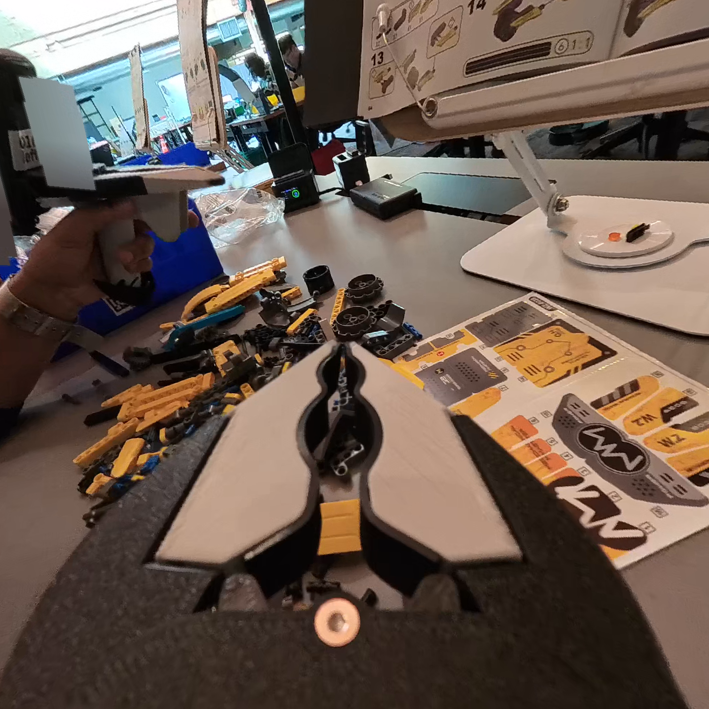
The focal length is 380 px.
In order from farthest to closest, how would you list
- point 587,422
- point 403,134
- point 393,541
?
1. point 403,134
2. point 587,422
3. point 393,541

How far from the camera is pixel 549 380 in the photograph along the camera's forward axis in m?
0.237

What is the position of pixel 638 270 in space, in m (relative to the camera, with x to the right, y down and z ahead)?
(0.211, -0.061, 0.291)

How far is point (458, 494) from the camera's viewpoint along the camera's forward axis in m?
0.074

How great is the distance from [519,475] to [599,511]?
126 mm

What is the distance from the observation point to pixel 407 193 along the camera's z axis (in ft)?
1.750

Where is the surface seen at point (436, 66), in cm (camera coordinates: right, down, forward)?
(5.2, -18.3, 25.9)

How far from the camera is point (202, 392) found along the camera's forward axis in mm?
326

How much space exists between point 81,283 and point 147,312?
16.3 cm

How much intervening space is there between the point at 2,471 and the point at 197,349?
199mm

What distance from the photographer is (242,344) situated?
0.376m

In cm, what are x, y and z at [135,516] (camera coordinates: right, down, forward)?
(-4.1, 3.0, 6.8)

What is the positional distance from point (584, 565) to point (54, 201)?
1.390 feet

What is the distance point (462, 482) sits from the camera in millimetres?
77

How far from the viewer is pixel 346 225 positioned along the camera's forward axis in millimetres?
569

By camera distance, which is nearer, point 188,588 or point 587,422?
point 188,588

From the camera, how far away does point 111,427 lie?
319mm

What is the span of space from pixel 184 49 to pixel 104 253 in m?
1.251

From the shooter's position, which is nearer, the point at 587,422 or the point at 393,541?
the point at 393,541

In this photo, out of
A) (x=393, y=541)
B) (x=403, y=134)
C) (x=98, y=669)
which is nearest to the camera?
(x=98, y=669)

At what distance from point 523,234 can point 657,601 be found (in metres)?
0.330

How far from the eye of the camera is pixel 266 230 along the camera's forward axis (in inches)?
26.46
